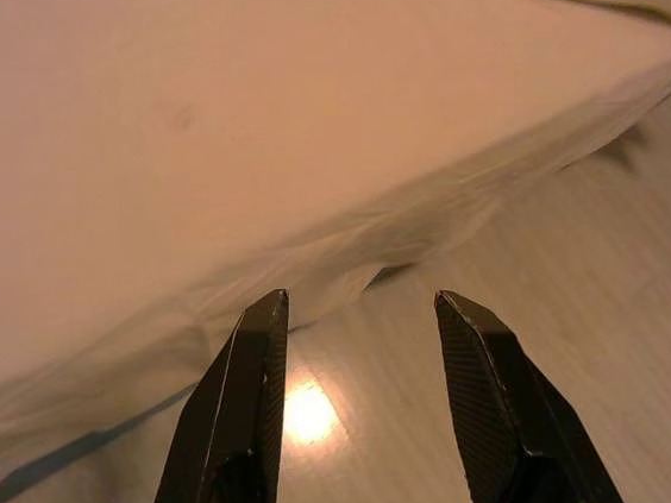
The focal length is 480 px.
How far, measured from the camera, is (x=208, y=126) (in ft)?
1.419

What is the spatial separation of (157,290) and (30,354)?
0.320 ft

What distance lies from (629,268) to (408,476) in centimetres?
64.1

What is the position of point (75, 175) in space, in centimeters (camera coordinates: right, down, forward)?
(-21.3, -6.3, 38.8)

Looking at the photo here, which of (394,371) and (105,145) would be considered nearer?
(105,145)

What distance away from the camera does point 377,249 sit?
0.546 metres

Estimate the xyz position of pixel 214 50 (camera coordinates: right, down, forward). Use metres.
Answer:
(-0.119, -0.198, 0.467)

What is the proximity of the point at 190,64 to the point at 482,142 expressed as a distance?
314 millimetres

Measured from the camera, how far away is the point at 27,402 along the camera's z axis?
0.352m

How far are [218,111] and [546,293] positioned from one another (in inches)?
30.29

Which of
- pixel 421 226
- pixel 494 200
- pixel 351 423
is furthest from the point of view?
pixel 351 423

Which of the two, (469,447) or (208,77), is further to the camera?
(208,77)

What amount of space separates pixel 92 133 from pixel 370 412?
614 millimetres

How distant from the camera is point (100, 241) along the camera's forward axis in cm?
37.3

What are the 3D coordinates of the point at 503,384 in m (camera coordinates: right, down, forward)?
(0.027, 0.021, 0.078)

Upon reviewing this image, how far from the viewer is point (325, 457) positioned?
78.1cm

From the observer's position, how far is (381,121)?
489 millimetres

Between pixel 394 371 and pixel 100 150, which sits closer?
pixel 100 150

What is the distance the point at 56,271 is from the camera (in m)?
0.359

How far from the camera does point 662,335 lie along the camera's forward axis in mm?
978

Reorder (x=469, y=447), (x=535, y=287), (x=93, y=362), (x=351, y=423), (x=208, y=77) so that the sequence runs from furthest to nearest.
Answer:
(x=535, y=287) → (x=351, y=423) → (x=208, y=77) → (x=93, y=362) → (x=469, y=447)

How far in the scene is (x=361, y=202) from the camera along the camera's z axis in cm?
45.2

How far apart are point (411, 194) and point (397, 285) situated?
1.407ft
